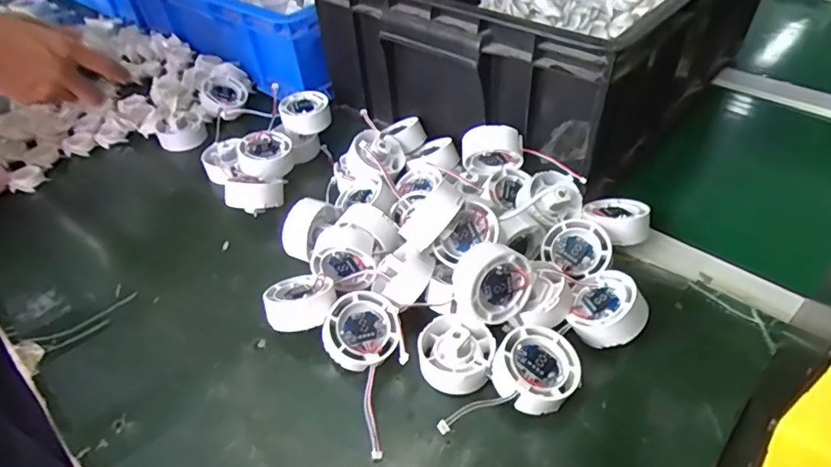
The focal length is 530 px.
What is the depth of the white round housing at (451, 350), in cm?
38.0
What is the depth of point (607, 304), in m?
0.38
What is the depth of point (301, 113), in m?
0.57
